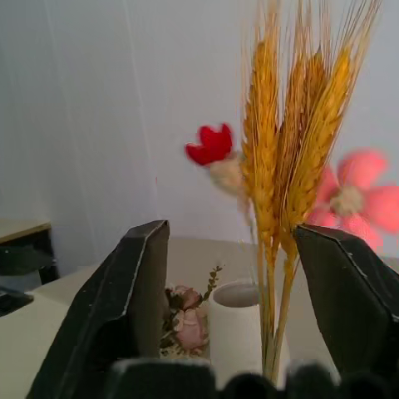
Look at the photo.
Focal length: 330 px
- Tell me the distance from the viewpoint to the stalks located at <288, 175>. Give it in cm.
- ~12cm
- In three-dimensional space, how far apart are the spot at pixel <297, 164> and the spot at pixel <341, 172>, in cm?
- ~58cm
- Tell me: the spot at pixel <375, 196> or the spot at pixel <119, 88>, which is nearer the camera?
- The spot at pixel <375, 196>
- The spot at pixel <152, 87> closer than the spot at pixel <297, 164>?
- No
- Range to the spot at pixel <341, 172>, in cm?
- ~64cm
